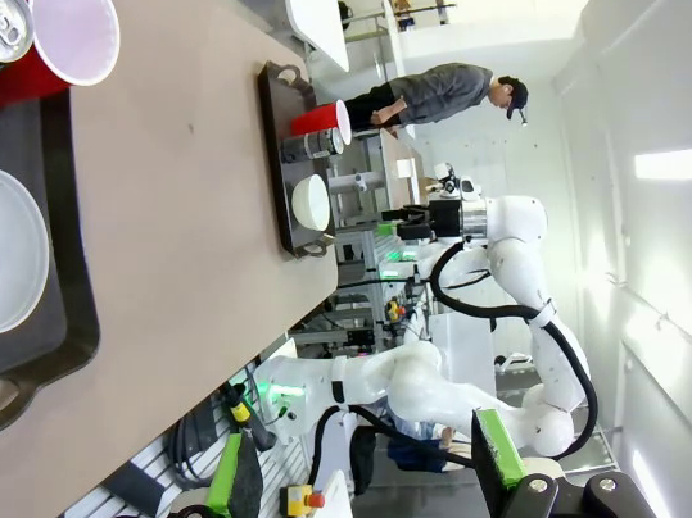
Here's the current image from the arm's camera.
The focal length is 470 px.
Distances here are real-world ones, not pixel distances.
[INFO] the spot at (243, 392)–the spot at (550, 114) distance: 16.2 feet
[INFO] the spot at (560, 212) observed depth: 16.0 feet
[INFO] the spot at (67, 264)-the spot at (536, 139) closer to camera: the spot at (67, 264)
[INFO] depth to the spot at (280, 417): 3.4 feet
[INFO] viewer distance to the spot at (243, 392): 2.9 feet
